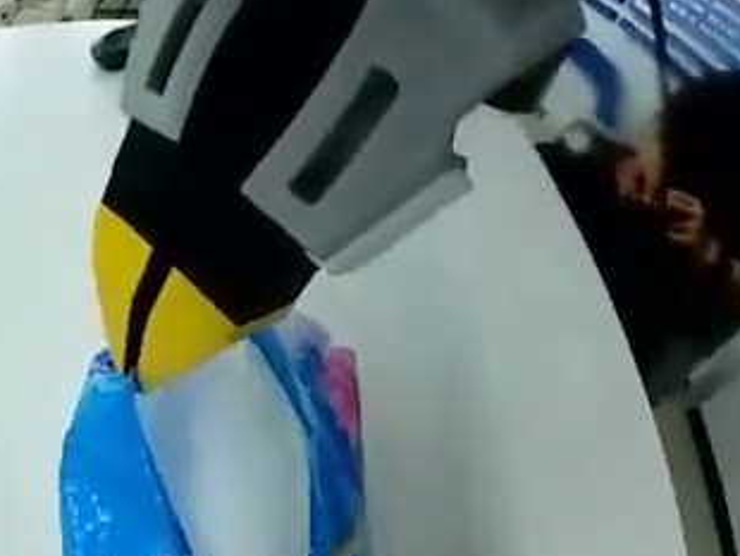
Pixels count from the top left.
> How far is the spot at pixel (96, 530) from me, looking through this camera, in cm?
Around 11.0 cm.
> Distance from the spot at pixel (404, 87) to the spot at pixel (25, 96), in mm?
Around 365 mm.
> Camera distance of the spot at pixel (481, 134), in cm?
Around 41.4 cm.
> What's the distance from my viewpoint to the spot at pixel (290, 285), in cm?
Around 9.9 cm.
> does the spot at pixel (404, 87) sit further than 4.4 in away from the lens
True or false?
False.
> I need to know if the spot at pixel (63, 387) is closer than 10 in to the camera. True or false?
True.
